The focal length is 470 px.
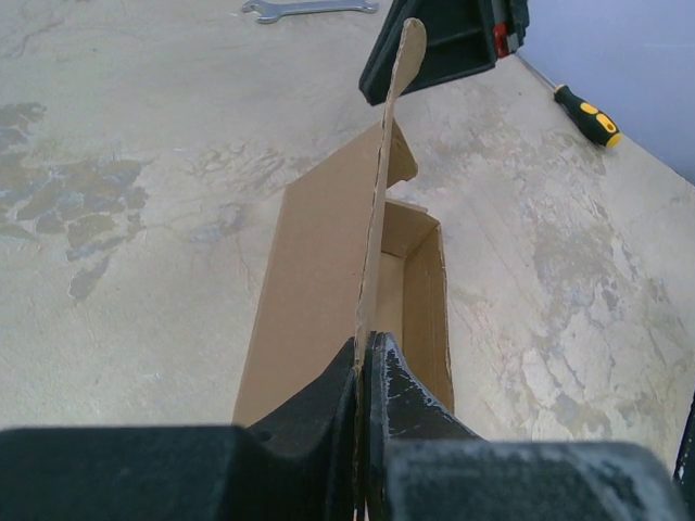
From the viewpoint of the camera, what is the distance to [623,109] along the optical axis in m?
0.593

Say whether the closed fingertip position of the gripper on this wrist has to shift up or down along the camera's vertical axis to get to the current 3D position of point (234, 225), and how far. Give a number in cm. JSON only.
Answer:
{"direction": "up", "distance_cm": 5.1}

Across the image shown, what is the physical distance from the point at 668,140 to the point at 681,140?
0.050 ft

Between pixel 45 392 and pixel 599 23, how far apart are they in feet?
2.216

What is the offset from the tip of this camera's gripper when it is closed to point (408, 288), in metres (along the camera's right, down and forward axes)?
(0.037, -0.005, 0.190)

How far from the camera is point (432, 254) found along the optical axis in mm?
325

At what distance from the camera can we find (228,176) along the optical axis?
368 mm

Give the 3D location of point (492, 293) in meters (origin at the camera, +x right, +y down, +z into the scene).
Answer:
(0.116, 0.026, 0.362)

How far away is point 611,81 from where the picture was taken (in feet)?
1.920

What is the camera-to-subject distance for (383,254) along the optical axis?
0.352 metres

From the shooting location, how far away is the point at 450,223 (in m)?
0.396

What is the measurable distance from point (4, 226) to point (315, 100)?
10.32 inches

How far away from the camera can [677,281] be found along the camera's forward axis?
1.395 feet

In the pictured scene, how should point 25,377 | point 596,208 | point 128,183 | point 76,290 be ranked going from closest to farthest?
1. point 25,377
2. point 76,290
3. point 128,183
4. point 596,208

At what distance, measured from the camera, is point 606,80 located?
0.589 meters

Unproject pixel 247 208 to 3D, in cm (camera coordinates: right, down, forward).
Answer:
(-7.3, -3.8, 35.4)

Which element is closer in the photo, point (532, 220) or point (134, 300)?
point (134, 300)

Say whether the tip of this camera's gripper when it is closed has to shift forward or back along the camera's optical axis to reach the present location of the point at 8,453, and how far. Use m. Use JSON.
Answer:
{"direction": "back", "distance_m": 0.114}

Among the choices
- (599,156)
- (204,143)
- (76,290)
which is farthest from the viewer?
(599,156)

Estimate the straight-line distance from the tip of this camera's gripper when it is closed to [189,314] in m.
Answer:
0.182

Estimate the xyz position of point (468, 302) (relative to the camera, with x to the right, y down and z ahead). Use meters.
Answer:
(0.094, 0.032, 0.352)

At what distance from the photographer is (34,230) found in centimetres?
30.7

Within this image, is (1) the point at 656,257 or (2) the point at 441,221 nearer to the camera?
(2) the point at 441,221

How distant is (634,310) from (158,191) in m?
0.402

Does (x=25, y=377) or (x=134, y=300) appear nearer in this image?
(x=25, y=377)

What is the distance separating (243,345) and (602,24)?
23.11 inches

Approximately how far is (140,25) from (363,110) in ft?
0.707
